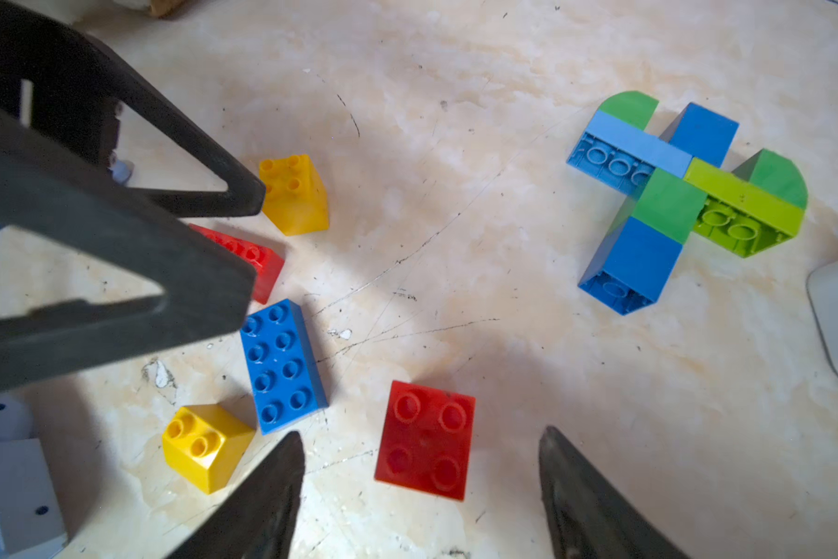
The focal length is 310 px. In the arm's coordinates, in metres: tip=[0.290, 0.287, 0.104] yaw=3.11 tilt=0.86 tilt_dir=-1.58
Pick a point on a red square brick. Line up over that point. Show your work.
Red square brick: pixel (424, 437)
Spot straight below the gripper: (417, 449)
Error right in the image ≈ 0.002 m
Error up in the image ≈ 0.003 m
Image right, in the arm's axes = (cos(yaw), sin(yaw)) = (cos(3.11), sin(3.11)) = (-1.000, 0.032)
Image up, in the arm's axes = (-sin(yaw), cos(yaw)) = (-0.032, -1.000)
Move = error right * image right + error up * image up = 0.002 * (-1.000, 0.032) + 0.003 * (-0.032, -1.000) = (-0.002, -0.003) m
New position = tip + move = (0.290, 0.287) + (-0.002, -0.003) = (0.288, 0.284) m
Length of the move = sqrt((-0.002)^2 + (-0.003)^2) = 0.004 m
Already lined up (within 0.02 m)? 0.004 < 0.02, so yes
